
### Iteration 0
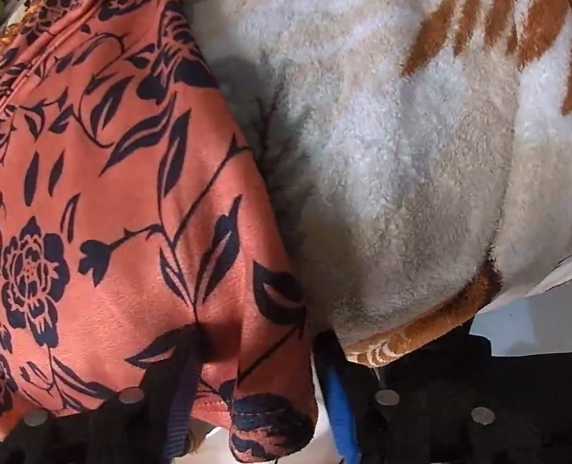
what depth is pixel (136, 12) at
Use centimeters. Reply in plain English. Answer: Pixel (136, 12) sits about 15.6 cm away.
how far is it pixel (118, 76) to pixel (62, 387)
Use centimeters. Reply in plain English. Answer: About 17.2 cm apart.
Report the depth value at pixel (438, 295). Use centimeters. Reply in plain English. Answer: The depth is 10.1 cm.

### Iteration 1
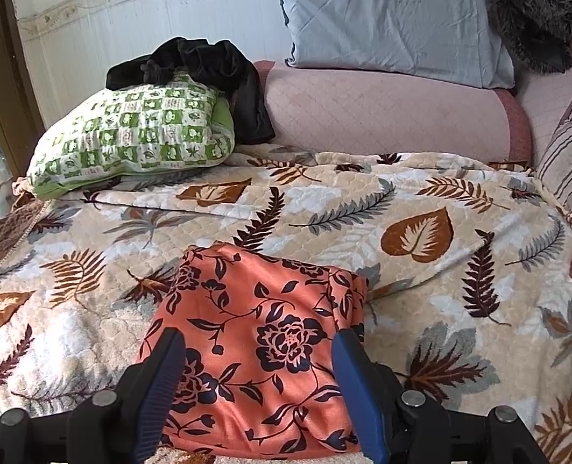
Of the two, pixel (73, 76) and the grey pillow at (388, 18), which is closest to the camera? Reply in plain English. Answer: The grey pillow at (388, 18).
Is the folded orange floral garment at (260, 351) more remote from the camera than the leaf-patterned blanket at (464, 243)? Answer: Nope.
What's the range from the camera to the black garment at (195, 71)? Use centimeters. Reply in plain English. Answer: The camera is 74.2 cm from the black garment at (195, 71).
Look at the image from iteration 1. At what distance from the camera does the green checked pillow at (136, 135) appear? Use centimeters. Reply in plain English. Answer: Around 63.7 cm.
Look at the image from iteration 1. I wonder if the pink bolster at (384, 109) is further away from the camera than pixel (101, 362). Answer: Yep.
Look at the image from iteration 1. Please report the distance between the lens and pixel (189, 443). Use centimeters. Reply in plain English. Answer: 25.6 cm from the camera.
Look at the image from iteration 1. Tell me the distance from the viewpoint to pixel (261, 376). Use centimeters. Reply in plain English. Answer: Depth: 30.0 cm.
